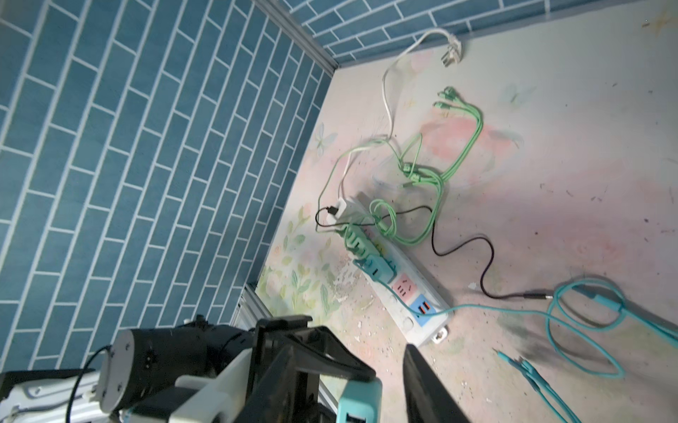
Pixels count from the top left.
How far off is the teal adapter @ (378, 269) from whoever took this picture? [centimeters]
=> 38.8 cm
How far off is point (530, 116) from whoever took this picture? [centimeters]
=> 35.7 cm
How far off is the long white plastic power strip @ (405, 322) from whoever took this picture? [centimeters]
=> 38.0 cm
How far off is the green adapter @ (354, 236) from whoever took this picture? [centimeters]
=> 43.4 cm
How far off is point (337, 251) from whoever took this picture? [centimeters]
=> 56.1 cm
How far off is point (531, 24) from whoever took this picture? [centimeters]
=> 39.4 cm
